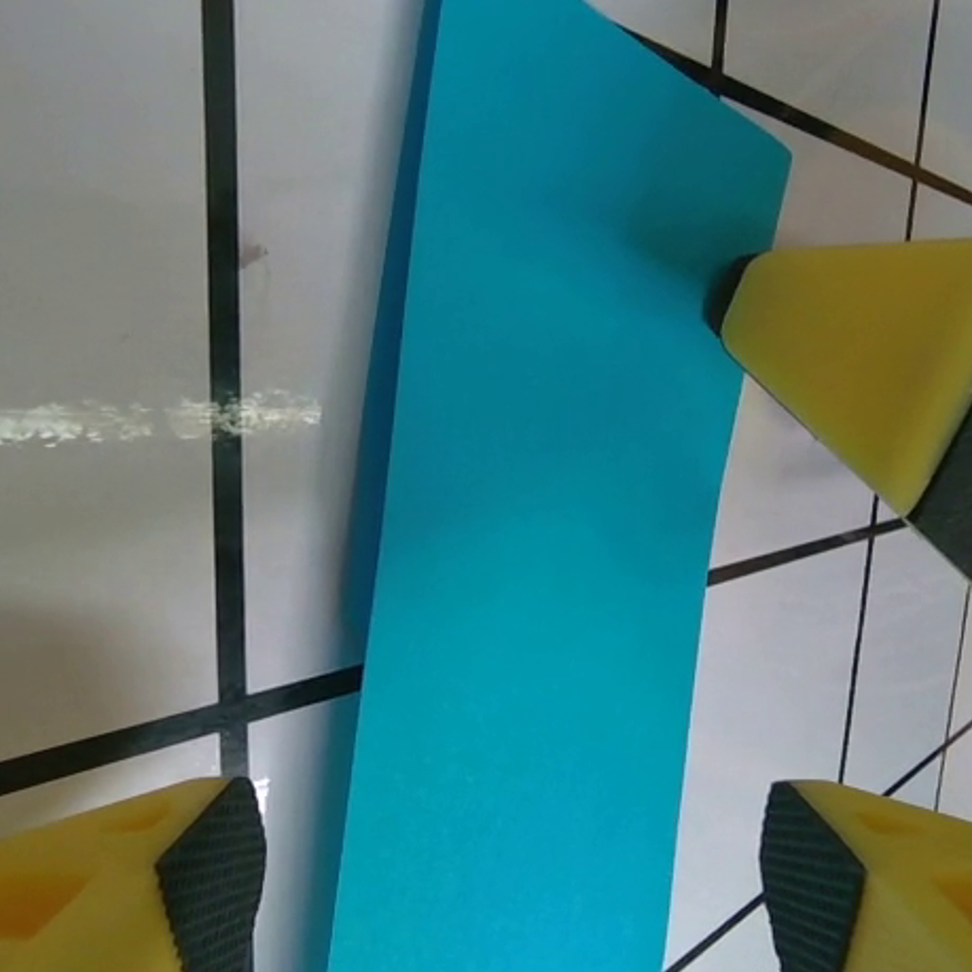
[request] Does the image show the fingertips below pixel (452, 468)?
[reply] yes
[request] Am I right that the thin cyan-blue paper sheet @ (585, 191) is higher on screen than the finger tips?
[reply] yes
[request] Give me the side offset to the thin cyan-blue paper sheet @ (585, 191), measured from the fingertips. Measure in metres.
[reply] right by 0.012 m
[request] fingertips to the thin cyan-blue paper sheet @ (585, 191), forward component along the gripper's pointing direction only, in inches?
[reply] approx. 2.9 in
